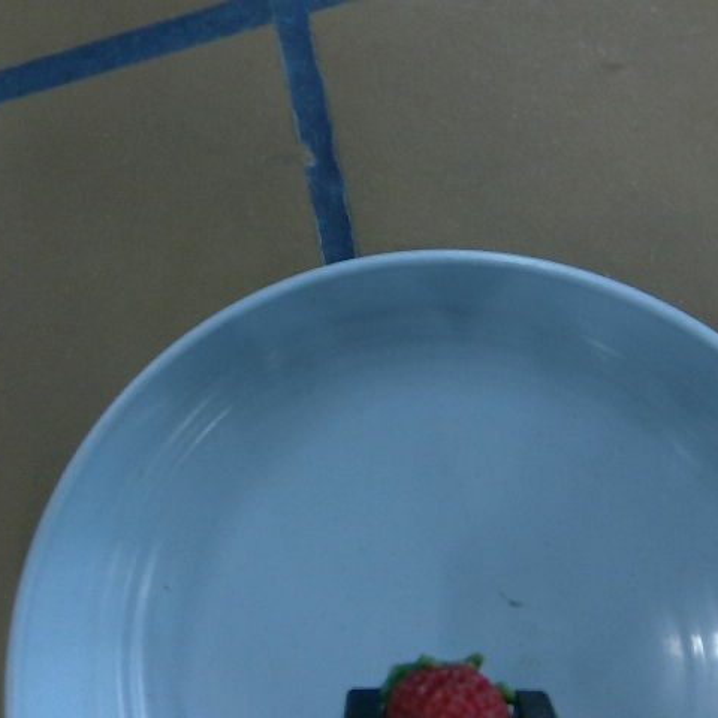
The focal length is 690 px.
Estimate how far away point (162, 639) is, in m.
0.176
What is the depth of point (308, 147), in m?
0.185
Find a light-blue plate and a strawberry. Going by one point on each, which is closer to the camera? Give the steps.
Light-blue plate: pixel (449, 455), depth ≈ 17.0 cm
Strawberry: pixel (425, 688), depth ≈ 14.3 cm
Comparison: 14.3 < 17.0
Closer: strawberry
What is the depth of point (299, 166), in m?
0.185
